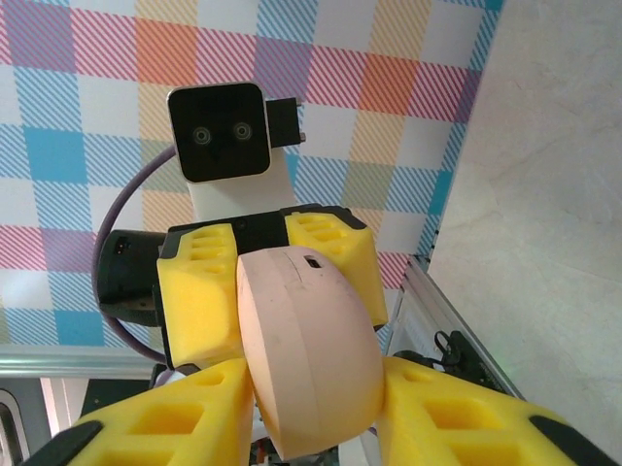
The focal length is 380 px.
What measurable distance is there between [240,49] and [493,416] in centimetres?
61.5

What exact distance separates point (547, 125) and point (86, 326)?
840mm

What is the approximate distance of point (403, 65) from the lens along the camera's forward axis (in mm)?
616

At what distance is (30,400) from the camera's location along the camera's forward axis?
325.9cm

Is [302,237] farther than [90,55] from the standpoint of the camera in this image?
No

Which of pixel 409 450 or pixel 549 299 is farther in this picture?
pixel 549 299

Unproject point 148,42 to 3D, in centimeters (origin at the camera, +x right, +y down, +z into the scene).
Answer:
(-23.4, -28.4, 55.9)

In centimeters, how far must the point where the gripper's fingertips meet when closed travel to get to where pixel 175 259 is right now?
5.6

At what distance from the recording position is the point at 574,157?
392mm

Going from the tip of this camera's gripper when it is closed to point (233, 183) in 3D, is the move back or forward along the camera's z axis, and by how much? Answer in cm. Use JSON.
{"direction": "forward", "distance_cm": 9.4}

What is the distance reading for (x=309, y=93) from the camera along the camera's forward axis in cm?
61.6

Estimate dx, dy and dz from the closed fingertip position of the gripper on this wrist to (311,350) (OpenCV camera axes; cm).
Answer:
(-0.1, -1.2, -1.9)

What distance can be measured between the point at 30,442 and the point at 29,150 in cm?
402.0

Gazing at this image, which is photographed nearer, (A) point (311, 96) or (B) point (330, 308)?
(B) point (330, 308)

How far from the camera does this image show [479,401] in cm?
6.8

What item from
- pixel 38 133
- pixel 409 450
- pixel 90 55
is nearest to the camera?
pixel 409 450

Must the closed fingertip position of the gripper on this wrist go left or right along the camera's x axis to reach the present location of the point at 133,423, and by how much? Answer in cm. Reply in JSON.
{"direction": "left", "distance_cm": 3.0}

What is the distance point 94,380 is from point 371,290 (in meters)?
1.005

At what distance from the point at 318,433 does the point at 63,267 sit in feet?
2.515

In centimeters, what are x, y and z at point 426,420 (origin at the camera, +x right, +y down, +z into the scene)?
(2.0, 3.1, 6.2)

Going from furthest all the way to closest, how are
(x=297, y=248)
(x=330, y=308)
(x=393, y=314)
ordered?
(x=393, y=314) > (x=297, y=248) > (x=330, y=308)

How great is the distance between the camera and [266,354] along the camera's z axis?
73 mm

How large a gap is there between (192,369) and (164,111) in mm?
572

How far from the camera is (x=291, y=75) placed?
601mm

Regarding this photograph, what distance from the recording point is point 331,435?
74mm

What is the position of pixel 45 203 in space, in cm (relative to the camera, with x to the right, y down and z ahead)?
(-44.3, -5.3, 64.2)

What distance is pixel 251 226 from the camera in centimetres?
17.8
